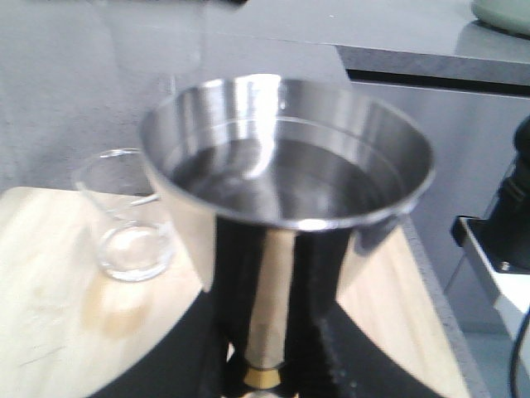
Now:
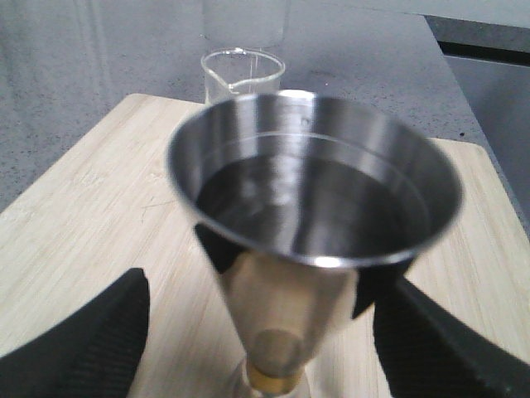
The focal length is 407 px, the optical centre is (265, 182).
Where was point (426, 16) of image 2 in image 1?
[337, 46]
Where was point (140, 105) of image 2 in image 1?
[21, 204]
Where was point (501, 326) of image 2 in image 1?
out of view
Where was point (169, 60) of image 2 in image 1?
[63, 124]
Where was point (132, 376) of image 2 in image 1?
on the gripper
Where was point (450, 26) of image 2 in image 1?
[360, 54]
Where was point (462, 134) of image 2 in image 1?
hidden
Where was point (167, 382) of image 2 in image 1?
out of view
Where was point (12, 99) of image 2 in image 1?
out of view
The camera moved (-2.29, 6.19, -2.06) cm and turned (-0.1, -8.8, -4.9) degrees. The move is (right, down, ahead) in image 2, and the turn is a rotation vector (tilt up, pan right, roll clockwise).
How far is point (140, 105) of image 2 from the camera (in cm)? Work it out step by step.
In image 1: (21, 204)
Lens distortion: small
Without the rotation = (21, 204) rotated by (0.1, 8.8, 4.9) degrees = (98, 185)
Disparity in y = 185 - 105 = 80 px
Pixels from centre = 185 - 182 = 3 px
Depth = (focal length × move down - pixels from centre × move ahead) / disparity = (407 × 6.19 - 3 × (-2.06)) / 80 = (2519.33 - (-6.18)) / 80 = 2525.51 / 80 = 31.6 cm
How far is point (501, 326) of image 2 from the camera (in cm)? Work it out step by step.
In image 1: out of view, so can't triangulate
Depth ≈ 18.4 cm
